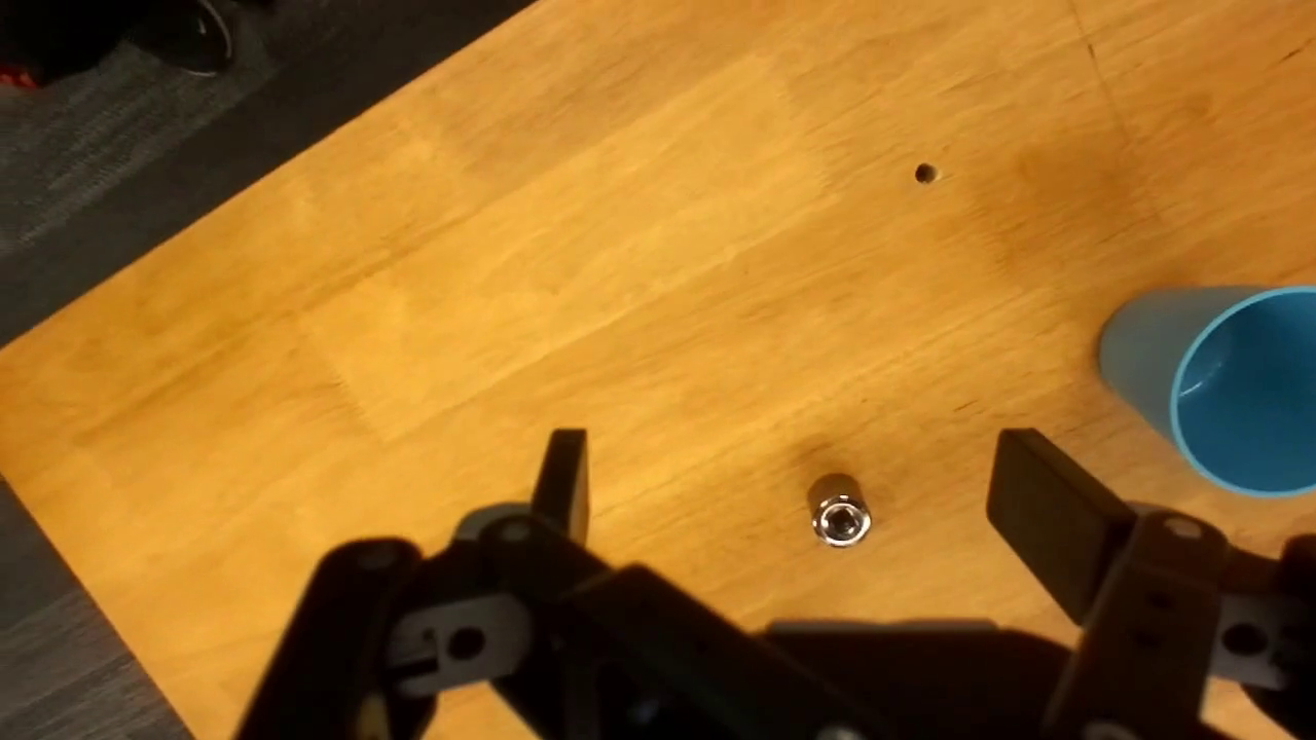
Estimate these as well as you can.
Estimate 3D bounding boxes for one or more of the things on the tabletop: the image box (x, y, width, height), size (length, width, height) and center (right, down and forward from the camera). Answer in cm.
silver metal socket: [808, 474, 64, 74]; [2.7, 2.6, 2.8]; [8.7, 6.6, 36.5] cm

